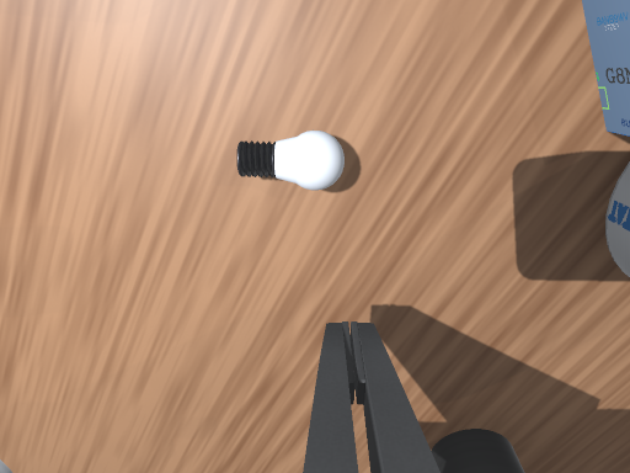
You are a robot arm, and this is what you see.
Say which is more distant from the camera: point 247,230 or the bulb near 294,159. point 247,230
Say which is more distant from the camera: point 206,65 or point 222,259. point 222,259
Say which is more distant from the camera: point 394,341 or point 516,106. point 394,341
